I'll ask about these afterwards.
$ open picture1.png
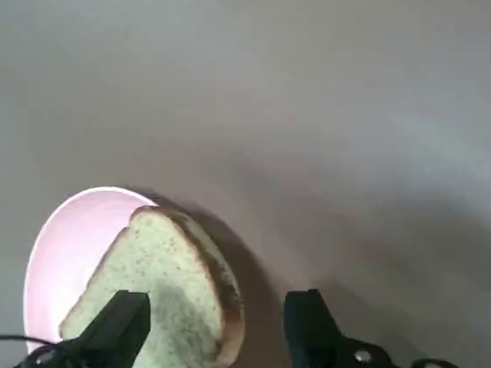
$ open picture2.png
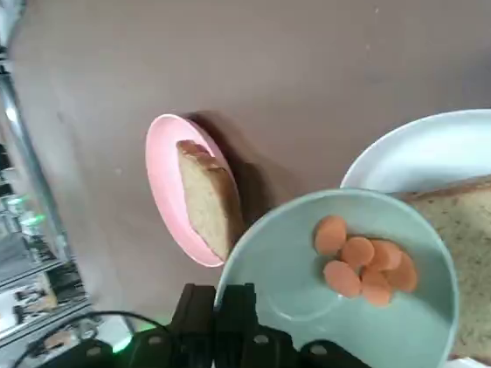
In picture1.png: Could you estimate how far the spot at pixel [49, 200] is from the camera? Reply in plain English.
314 millimeters or so.
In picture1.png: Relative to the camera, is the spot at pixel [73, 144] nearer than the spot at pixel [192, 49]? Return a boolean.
false
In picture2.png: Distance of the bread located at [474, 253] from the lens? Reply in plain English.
Its depth is about 182 millimeters.
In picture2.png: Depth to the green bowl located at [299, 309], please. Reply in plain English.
182 millimeters, roughly.
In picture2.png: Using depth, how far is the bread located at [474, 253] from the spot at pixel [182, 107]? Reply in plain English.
Best guess: 337 millimeters.
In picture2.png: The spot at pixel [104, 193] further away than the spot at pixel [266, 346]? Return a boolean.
true
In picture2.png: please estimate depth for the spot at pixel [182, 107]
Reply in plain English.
The spot at pixel [182, 107] sits about 418 millimeters away.
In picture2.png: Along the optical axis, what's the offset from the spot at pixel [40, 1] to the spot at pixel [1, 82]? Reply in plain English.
Looks like 1012 millimeters.
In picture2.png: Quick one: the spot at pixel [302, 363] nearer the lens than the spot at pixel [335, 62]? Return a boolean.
true
